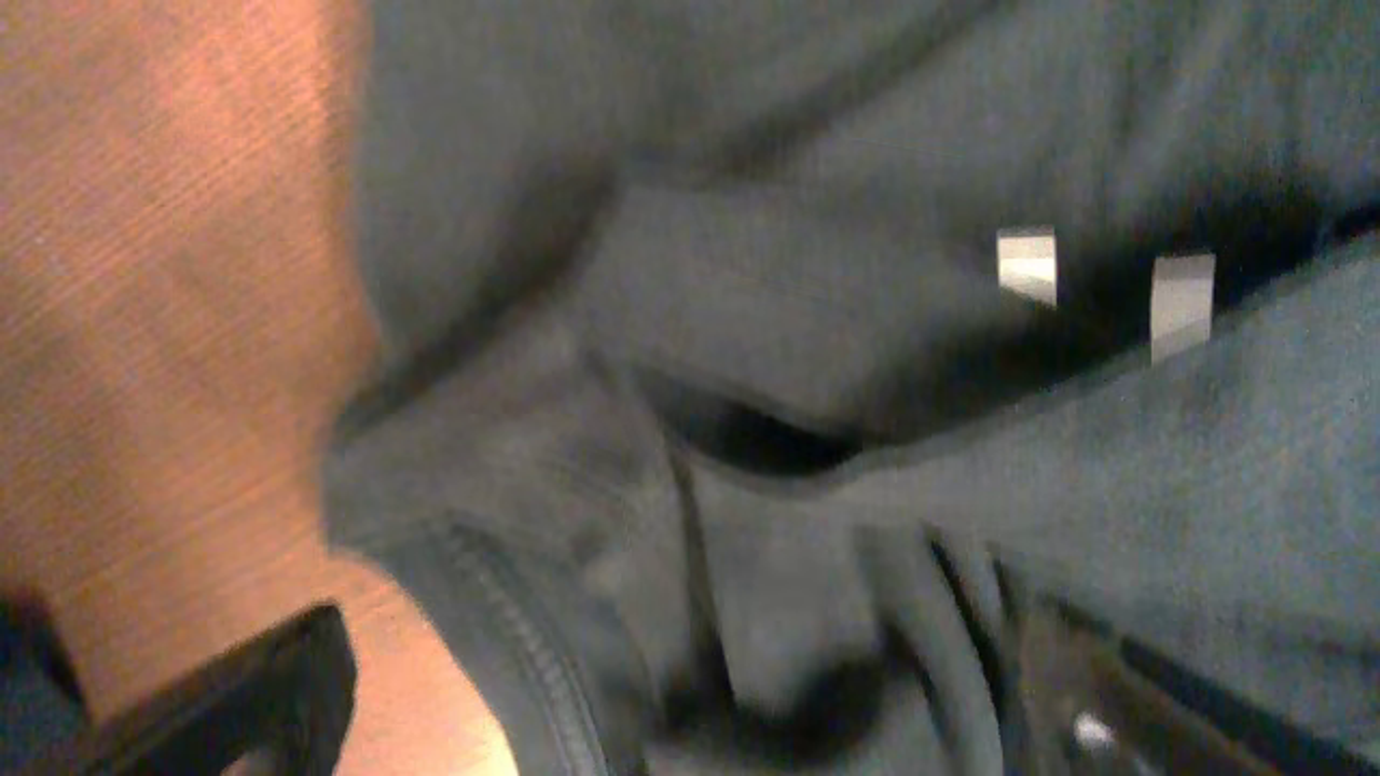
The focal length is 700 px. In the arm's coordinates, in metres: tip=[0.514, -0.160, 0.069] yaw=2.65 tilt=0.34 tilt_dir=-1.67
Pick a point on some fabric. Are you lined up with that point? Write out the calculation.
Fabric: pixel (725, 399)
Where the gripper would land: (730, 488)
Offset right in the image ≈ -0.001 m
Offset up in the image ≈ 0.021 m
Image right, in the arm's axes = (cos(yaw), sin(yaw)) = (cos(2.65), sin(2.65)) = (-0.882, 0.472)
Image up, in the arm's axes = (-sin(yaw), cos(yaw)) = (-0.472, -0.882)
Move = offset right × image right + offset up × image up = -0.001 × (-0.882, 0.472) + 0.021 × (-0.472, -0.882) = (-0.009, -0.019) m
Target = tip + move = (0.514, -0.160) + (-0.009, -0.019) = (0.505, -0.179) m
Distance to move = √((-0.009)² + (-0.019)²) = 0.021 m
Lined up (within 0.02 m)? 0.021 ≥ 0.02, so no
